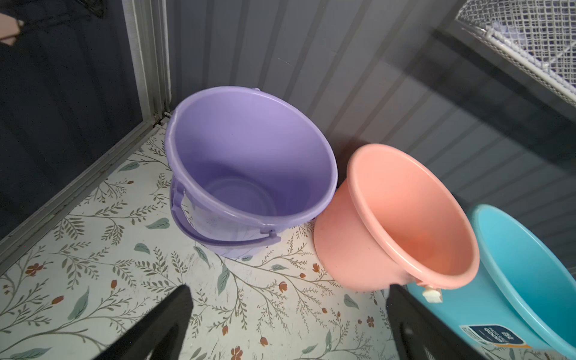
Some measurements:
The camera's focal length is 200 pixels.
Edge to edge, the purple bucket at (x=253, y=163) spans 19.4 cm.
